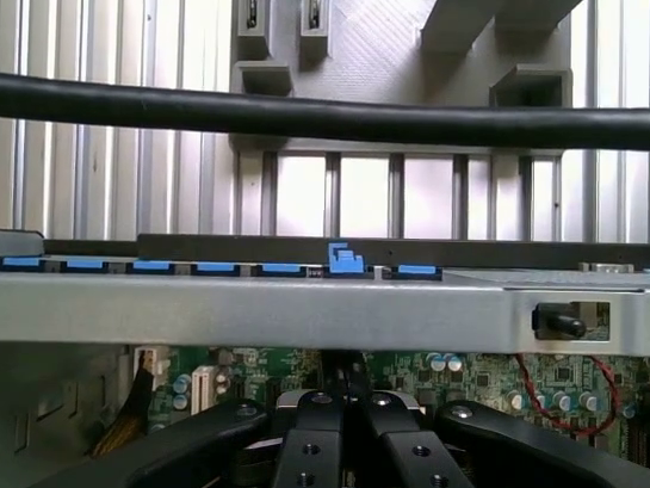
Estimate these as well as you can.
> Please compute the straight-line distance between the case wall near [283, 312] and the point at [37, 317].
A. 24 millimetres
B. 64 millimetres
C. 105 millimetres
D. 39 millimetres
B
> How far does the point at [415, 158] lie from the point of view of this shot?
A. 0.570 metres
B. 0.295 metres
B
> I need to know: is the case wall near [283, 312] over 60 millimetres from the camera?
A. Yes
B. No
A
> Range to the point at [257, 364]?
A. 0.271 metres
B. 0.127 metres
A
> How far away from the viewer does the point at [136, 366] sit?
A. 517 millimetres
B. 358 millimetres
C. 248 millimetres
C
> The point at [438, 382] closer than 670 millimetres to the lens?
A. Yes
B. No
A
